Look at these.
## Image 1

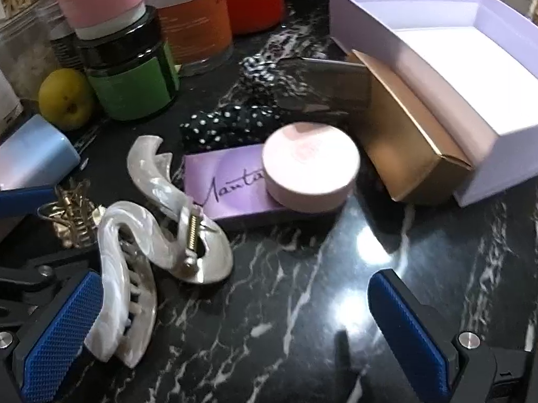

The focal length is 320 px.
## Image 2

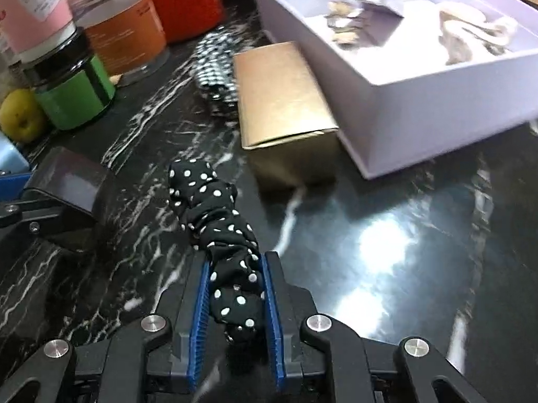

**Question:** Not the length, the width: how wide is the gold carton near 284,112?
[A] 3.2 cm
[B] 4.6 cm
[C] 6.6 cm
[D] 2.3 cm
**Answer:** B

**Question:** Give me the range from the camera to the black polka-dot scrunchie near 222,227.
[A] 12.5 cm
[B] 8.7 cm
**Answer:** A

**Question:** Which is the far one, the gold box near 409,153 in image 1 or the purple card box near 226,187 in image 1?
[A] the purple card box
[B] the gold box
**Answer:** A

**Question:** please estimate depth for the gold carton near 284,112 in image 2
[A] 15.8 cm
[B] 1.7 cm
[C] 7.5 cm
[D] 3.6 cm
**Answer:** A

